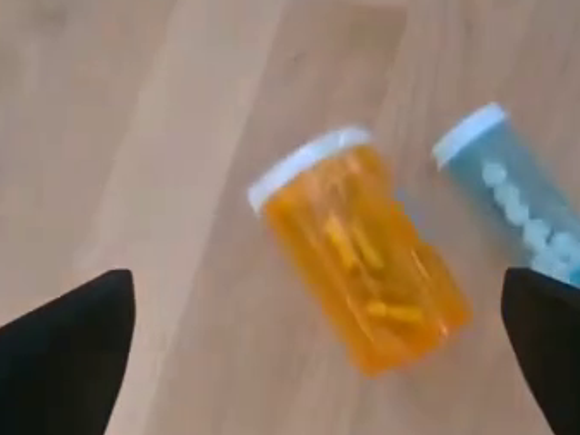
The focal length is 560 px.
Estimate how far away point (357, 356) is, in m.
0.163
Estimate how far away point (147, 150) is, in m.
0.220
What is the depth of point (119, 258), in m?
0.212
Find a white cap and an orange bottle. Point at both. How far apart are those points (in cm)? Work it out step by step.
White cap: at (486, 117), depth ≈ 17.4 cm
Orange bottle: at (379, 279), depth ≈ 15.6 cm
Difference across the image ≈ 6.1 cm
Depth difference = 17.4 − 15.6 = 1.8 cm
Total distance = √(difference across the image² + depth difference²) = √(6.1² + 1.8²) = 6.4 cm
